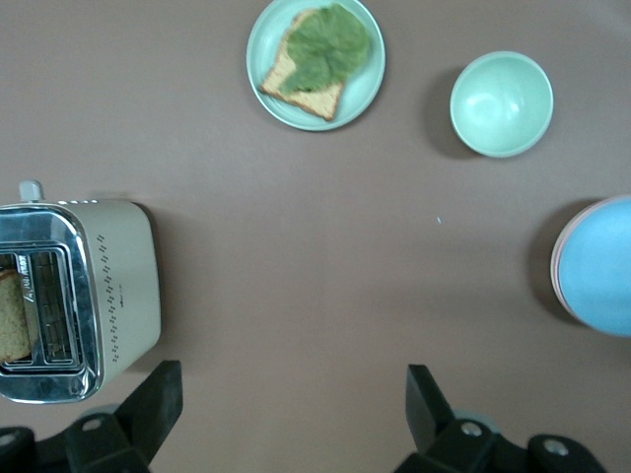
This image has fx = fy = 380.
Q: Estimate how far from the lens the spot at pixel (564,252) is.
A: I'd estimate 54.7 cm.
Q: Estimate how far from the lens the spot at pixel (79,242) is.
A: I'd estimate 44.7 cm.
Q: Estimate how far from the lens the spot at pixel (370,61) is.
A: I'd estimate 55.1 cm.
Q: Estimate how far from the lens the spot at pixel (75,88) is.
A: I'd estimate 59.9 cm.
